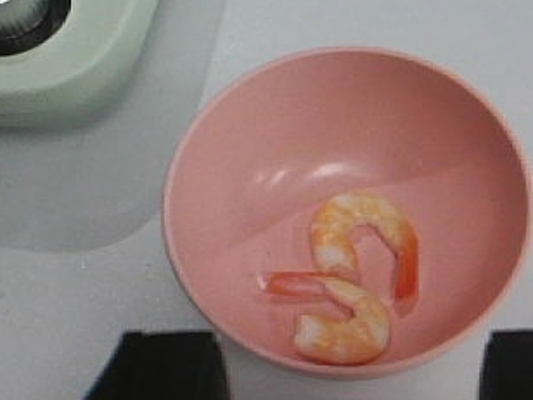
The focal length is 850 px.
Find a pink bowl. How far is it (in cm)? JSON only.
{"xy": [333, 120], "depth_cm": 35.7}
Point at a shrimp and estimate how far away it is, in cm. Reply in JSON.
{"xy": [357, 340], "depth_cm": 31.9}
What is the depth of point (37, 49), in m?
0.345
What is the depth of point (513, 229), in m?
0.315
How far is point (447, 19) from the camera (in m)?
0.426
